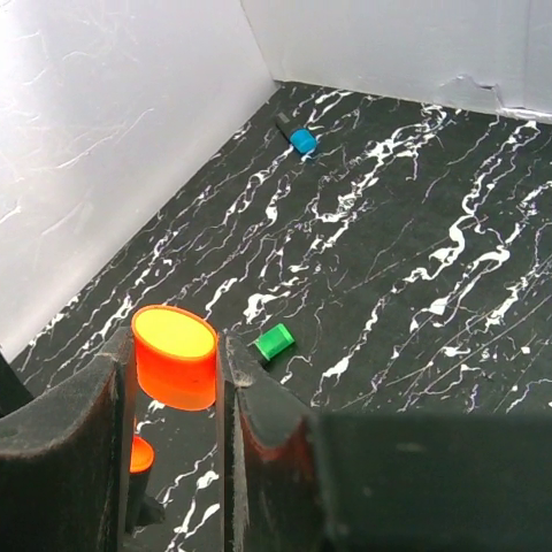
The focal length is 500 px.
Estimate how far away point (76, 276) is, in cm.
72.5
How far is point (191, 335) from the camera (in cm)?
13.8
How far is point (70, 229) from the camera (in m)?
0.71
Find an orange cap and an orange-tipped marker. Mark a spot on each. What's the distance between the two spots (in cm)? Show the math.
Orange cap: pixel (174, 334), depth ≈ 13.7 cm
Orange-tipped marker: pixel (144, 454), depth ≈ 20.1 cm
Difference in the image plane ≈ 5.8 cm
Depth difference = 20.1 - 13.7 = 6.4 cm
Straight-line distance = √(difference in the image plane² + depth difference²) = √(5.8² + 6.4²) = 8.6 cm
